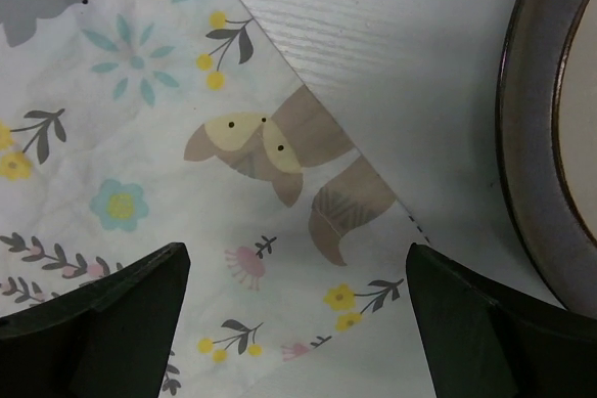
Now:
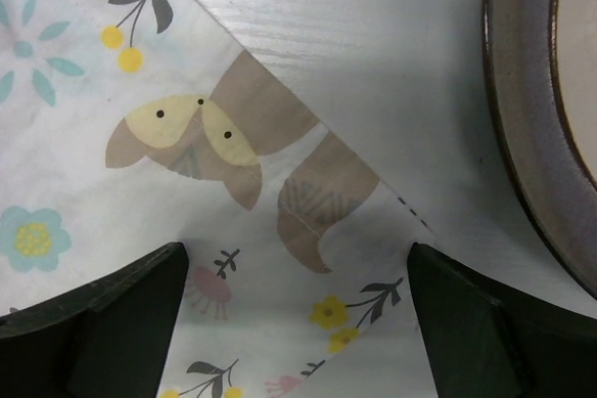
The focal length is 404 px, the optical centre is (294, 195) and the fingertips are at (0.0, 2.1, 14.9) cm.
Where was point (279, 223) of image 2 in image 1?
[310, 221]
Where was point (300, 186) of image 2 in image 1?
[331, 195]
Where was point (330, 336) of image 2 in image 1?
[338, 317]
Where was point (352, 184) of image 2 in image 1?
[373, 199]
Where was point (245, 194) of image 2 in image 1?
[287, 195]
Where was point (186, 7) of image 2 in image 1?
[264, 47]
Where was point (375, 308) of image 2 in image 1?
[378, 300]
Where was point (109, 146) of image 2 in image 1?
[189, 144]
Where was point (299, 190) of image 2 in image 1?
[330, 198]
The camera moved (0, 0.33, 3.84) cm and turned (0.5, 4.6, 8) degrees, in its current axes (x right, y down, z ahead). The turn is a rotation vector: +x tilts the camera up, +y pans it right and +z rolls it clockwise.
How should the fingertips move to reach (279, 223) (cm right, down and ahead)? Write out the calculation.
In image 1: (310, 221)
Lens distortion: small
With the camera's turn undone = (310, 221) rotated by (-0.5, -4.6, -8) degrees = (281, 224)
Disparity in x = 281 - 279 = 2 px, too small to triangulate
Estimated depth: about 14.8 cm
Right of the camera = (x - centre x) * depth / focal length = (279 - 294) * 14.8 / 404 = -0.5 cm
Down from the camera = (y - centre y) * depth / focal length = (223 - 195) * 14.8 / 404 = 1.0 cm
From the fingertips = (right, down, depth) - fingertips = (-0.5, 1.0, 14.8) - (0.0, 2.1, 14.9) = (-0.5, -1.1, -0.1) cm
Between the fingers? maybe
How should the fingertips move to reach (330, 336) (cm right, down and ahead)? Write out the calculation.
In image 1: (338, 317)
Lens distortion: small
With the camera's turn undone = (338, 317) rotated by (-0.5, -4.6, -8) degrees = (322, 315)
Disparity in y = 315 - 336 = -21 px
Pixels from centre = 315 - 195 = 120 px
Depth = (focal length * move down - pixels from centre * move ahead) / disparity = (404 * 0.33 - 120 * 3.84) / (-21) = (133.32 - 460.8) / (-21) = -327.48 / (-21) = 15.6 cm
Right of the camera = (x - centre x) * depth / focal length = (330 - 294) * 15.6 / 404 = 1.4 cm
Down from the camera = (y - centre y) * depth / focal length = (336 - 195) * 15.6 / 404 = 5.4 cm
From the fingertips = (right, down, depth) - fingertips = (1.4, 5.4, 15.6) - (0.0, 2.1, 14.9) = (1.4, 3.3, 0.7) cm
Between the fingers? no
